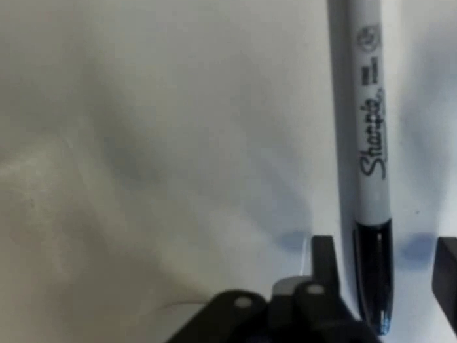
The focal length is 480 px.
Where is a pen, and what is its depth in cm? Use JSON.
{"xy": [372, 234], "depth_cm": 16.4}
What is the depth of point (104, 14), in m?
0.149
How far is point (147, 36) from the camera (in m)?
0.150
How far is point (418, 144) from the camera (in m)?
0.159
